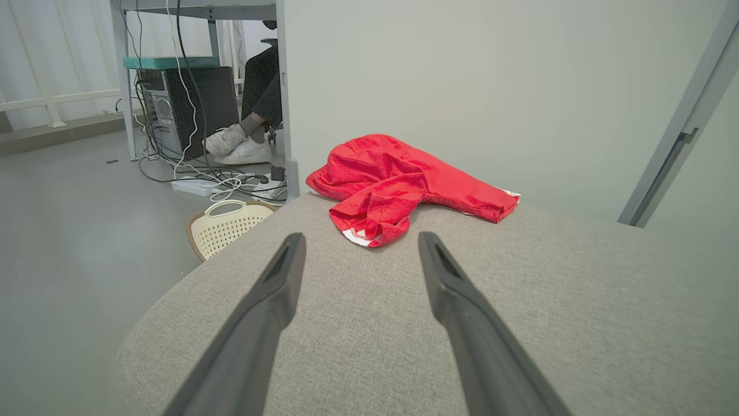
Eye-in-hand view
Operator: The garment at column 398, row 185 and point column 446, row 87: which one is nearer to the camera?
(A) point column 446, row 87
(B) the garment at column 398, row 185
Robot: (B) the garment at column 398, row 185
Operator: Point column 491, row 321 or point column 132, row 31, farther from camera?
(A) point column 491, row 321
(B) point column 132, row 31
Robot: (B) point column 132, row 31
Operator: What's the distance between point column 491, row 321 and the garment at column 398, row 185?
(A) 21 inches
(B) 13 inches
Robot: (B) 13 inches
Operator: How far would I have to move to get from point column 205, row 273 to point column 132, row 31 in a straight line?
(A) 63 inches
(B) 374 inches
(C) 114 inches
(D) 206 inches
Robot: (A) 63 inches
